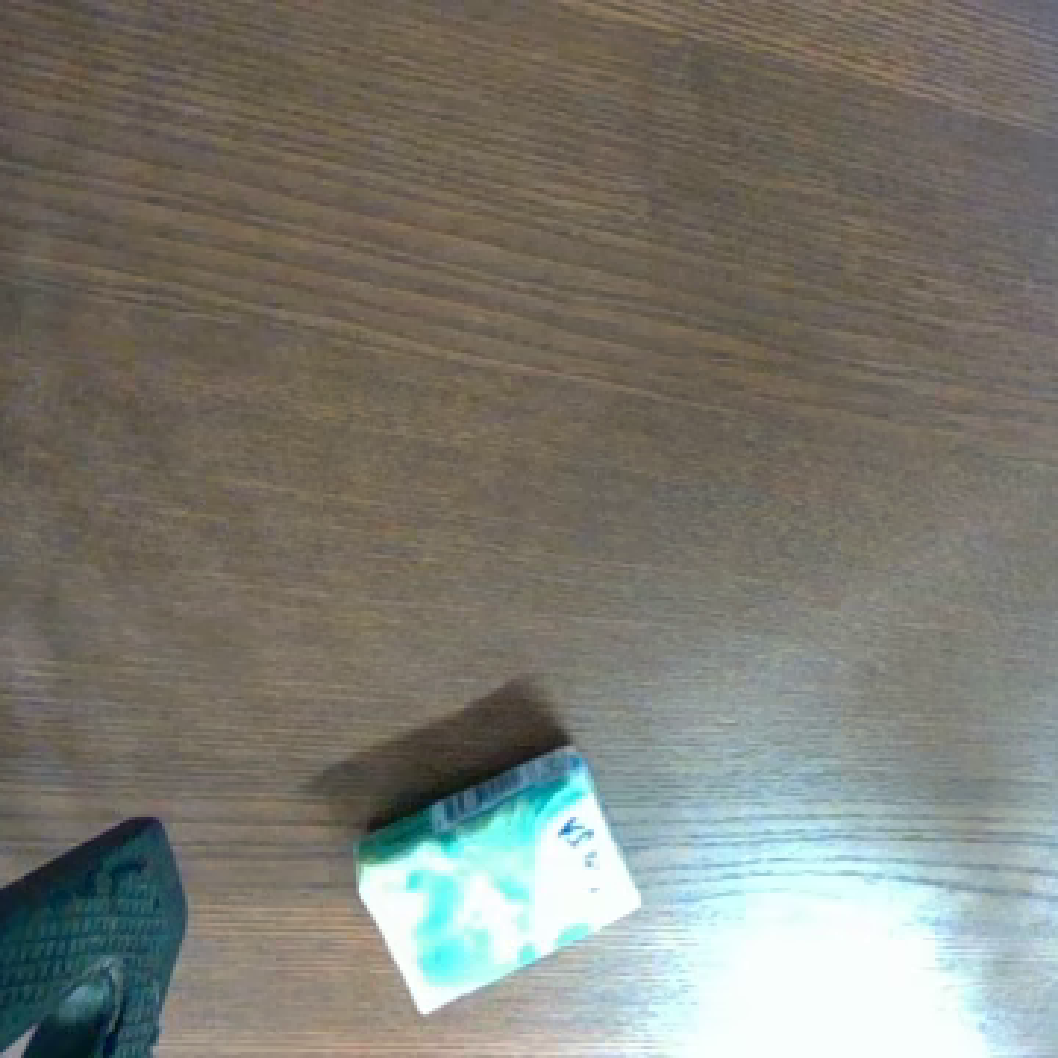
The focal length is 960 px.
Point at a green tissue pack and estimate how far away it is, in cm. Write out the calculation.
Position in the image: (492, 871)
Edges: (382, 932), (604, 823)
Size in the image = sqrt((604 - 382)^2 + (932 - 823)^2) = 247 px
Actual size ≈ 7.2 cm
Depth = focal length * actual size / size in the image = 960 * 7.2 / 247 = 28.0 cm
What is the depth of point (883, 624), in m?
0.328
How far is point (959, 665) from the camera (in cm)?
33.7
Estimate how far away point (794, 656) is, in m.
0.323
